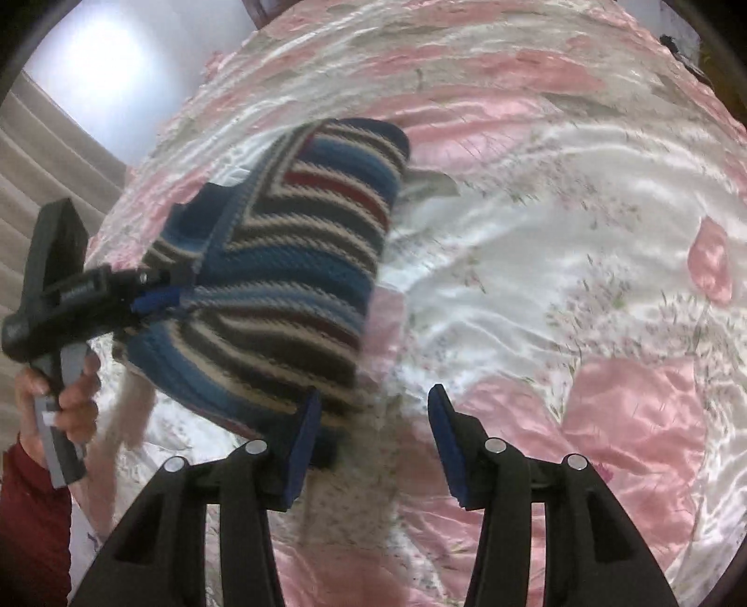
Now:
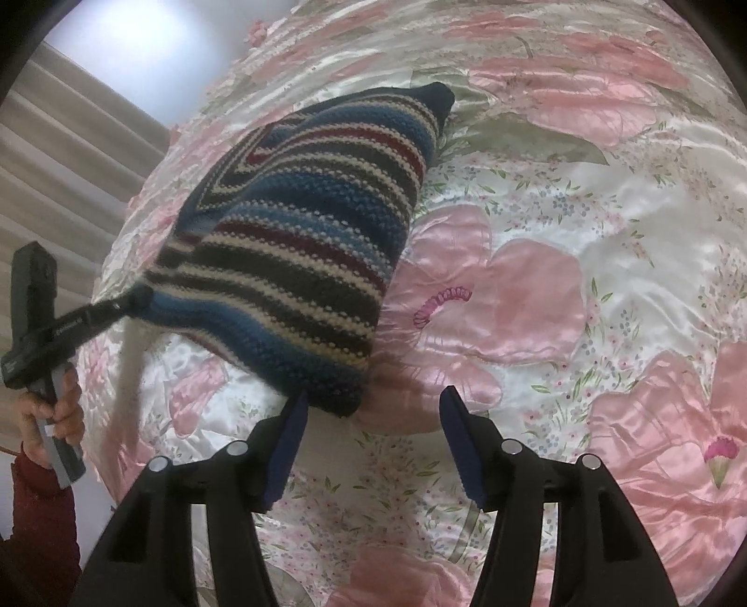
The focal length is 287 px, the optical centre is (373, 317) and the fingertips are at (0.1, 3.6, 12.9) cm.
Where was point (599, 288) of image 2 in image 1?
[418, 320]
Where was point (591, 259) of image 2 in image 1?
[416, 294]
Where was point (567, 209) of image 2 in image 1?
[402, 250]
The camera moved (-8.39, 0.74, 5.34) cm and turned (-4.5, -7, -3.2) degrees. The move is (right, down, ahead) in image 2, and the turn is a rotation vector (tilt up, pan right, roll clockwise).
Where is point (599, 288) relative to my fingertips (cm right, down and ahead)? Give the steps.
In image 1: (418, 320)
Lens distortion: too large to triangulate
Estimated depth ≈ 13.4 cm
Right of the camera ≈ 13.8 cm
Down from the camera ≈ -1.8 cm
Offset = (right, down, depth) - fingertips = (13.8, -1.8, 13.4) - (0.1, 3.6, 12.9) = (13.7, -5.4, 0.5) cm
Would closing now pinch that exact spot? no
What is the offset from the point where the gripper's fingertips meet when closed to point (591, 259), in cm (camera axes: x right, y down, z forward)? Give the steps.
In image 1: (416, 294)
Lens distortion: too large to triangulate
Estimated depth ≈ 14.2 cm
Right of the camera ≈ 14.0 cm
Down from the camera ≈ -3.7 cm
Offset = (right, down, depth) - fingertips = (14.0, -3.7, 14.2) - (0.1, 3.6, 12.9) = (13.9, -7.3, 1.3) cm
Would closing now pinch that exact spot? no
